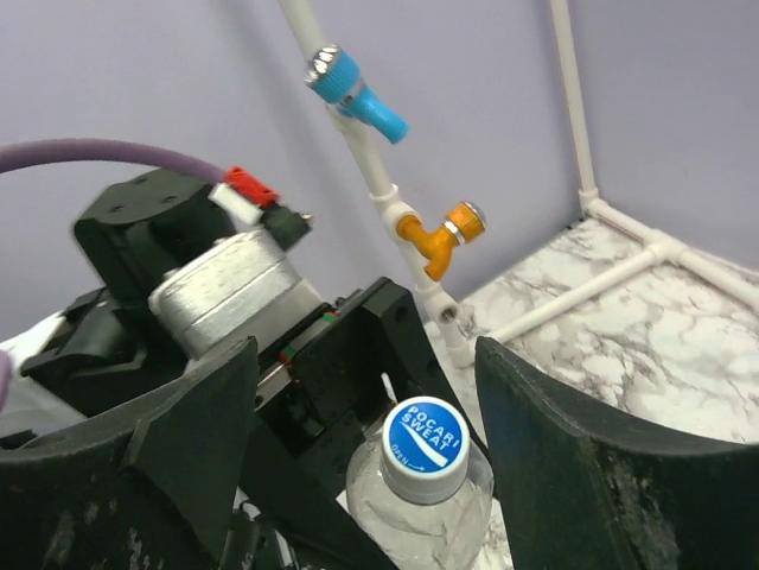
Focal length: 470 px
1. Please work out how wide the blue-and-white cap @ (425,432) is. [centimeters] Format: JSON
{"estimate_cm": 2.8}
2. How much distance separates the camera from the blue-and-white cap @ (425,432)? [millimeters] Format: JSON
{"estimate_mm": 155}
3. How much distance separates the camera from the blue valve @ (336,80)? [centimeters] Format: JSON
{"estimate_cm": 34.3}
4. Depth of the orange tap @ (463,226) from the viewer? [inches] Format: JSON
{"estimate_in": 18.0}
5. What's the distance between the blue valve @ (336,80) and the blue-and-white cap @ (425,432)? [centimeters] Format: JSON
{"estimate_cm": 28.1}
